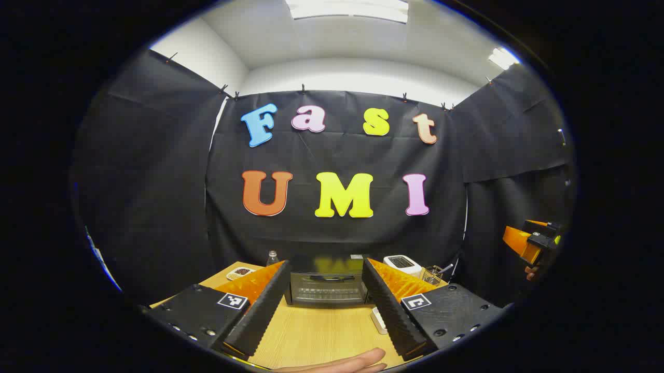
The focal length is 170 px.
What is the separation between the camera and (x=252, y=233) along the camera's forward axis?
2.779 ft

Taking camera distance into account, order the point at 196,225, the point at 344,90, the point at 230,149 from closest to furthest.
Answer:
the point at 196,225
the point at 230,149
the point at 344,90

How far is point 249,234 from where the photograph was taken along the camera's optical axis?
844 mm

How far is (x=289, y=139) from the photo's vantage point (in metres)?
0.956

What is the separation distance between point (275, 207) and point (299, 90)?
3.168 ft

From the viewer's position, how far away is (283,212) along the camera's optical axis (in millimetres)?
890

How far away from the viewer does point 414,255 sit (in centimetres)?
82.7

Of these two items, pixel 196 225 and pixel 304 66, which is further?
pixel 304 66

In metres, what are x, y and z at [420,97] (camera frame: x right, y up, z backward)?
(0.751, 0.873, -1.022)

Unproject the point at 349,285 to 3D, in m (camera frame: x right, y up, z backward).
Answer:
(0.063, -0.355, -0.458)

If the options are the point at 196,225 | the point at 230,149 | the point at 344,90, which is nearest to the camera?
the point at 196,225

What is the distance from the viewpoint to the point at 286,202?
2.962 feet

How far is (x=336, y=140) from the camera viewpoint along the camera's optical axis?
964 millimetres

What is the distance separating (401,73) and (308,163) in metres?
1.319

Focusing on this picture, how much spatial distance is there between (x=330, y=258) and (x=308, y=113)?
0.984 meters

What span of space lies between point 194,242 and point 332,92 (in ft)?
4.663

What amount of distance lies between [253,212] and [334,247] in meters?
0.510

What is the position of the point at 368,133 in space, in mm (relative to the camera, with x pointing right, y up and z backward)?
(244, 404, -976)

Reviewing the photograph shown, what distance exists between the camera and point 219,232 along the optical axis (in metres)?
0.816

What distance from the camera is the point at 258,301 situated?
7.0 centimetres

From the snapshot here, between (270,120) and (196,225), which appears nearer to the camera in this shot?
(196,225)

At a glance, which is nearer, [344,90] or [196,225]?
[196,225]

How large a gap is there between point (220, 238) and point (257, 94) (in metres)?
1.192
